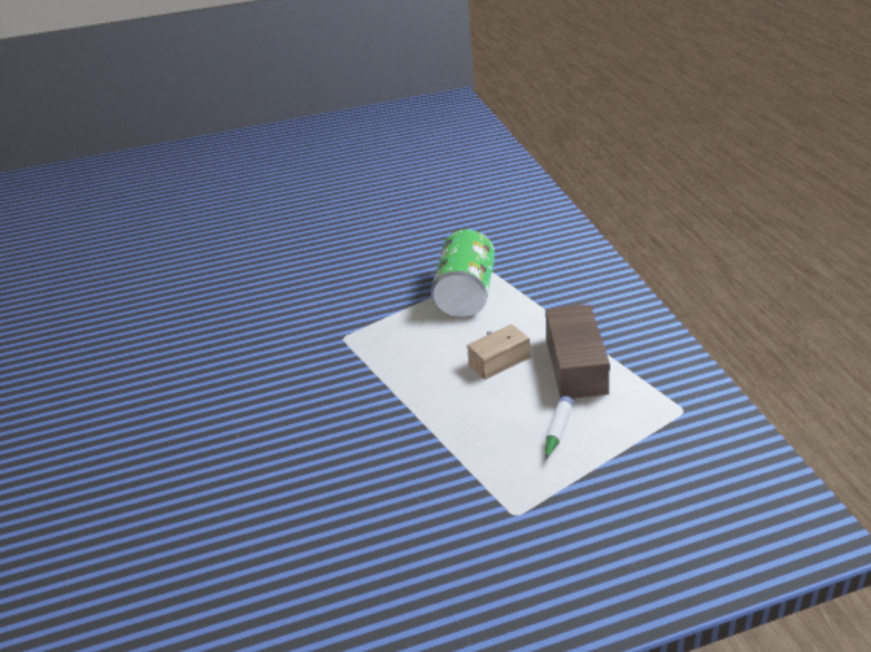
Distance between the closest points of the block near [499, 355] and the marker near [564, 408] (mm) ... 89 mm
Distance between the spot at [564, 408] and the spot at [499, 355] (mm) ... 110 mm
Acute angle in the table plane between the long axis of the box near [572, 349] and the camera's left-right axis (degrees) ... 88 deg
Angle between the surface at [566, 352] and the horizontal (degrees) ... 1 deg
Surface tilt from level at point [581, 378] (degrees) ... 90 deg
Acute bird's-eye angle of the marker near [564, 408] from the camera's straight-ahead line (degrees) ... 25 deg
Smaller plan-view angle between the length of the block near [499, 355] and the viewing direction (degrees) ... 63 deg
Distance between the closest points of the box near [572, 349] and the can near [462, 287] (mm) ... 86 mm
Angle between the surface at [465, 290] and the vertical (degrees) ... 0 deg
